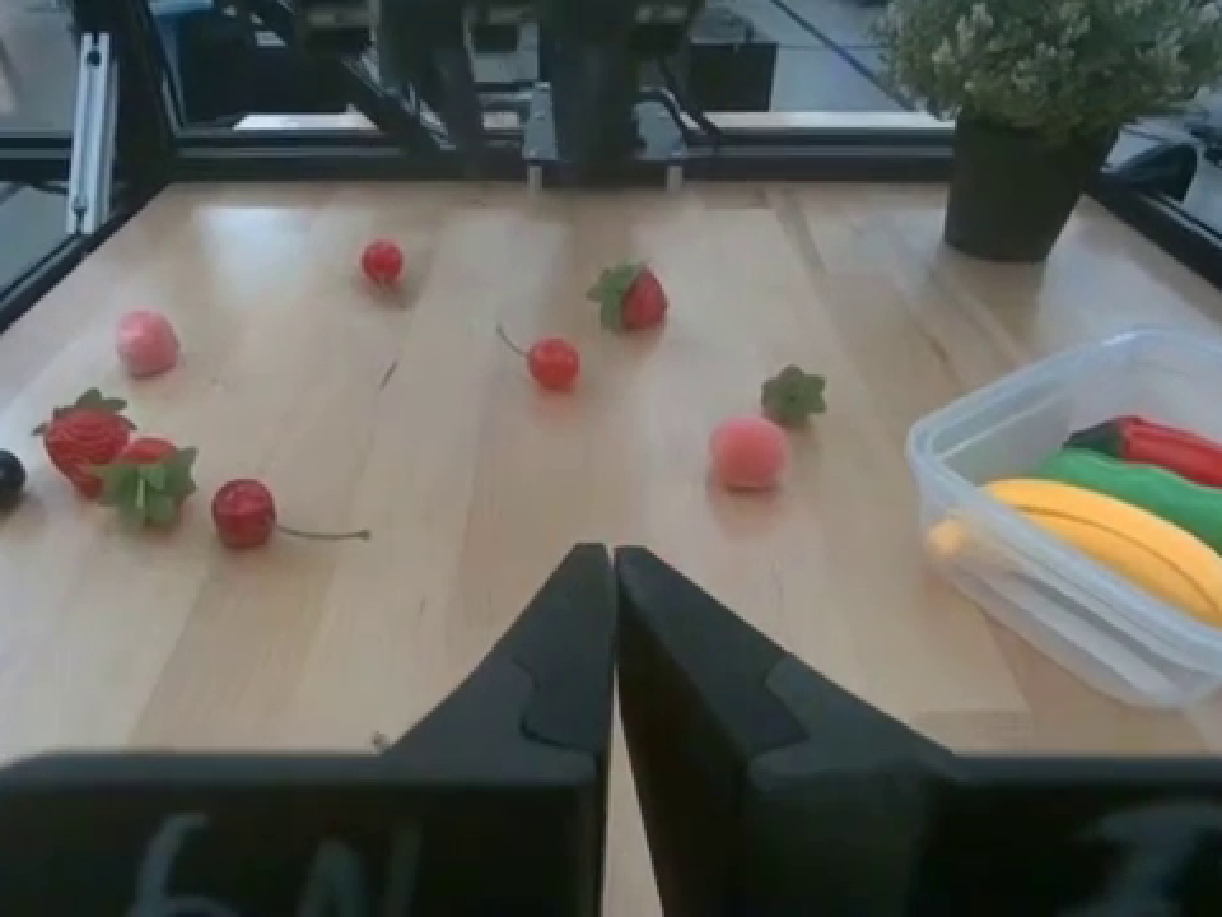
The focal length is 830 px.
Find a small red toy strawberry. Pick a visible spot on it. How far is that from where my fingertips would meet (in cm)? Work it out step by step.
Where the fingertips would meet: at (617, 598), depth ≈ 10.9 cm
Small red toy strawberry: at (87, 429), depth ≈ 34.5 cm
Ahead = object depth − fingertip depth = 34.5 − 10.9 = 23.6 cm
Right of the fingertips ≈ -20.1 cm
Down from the fingertips ≈ -3.1 cm
Total distance = √(ahead² + right² + down²) = √(23.6² + (-20.1)² + (-3.1)²) = 31.2 cm
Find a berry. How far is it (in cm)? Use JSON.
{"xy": [380, 255], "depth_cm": 50.5}
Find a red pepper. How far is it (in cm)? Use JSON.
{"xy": [1139, 441], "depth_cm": 32.0}
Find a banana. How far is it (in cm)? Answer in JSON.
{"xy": [1116, 533], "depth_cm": 27.4}
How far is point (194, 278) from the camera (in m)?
0.525
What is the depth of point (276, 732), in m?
0.257
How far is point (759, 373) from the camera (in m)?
0.423
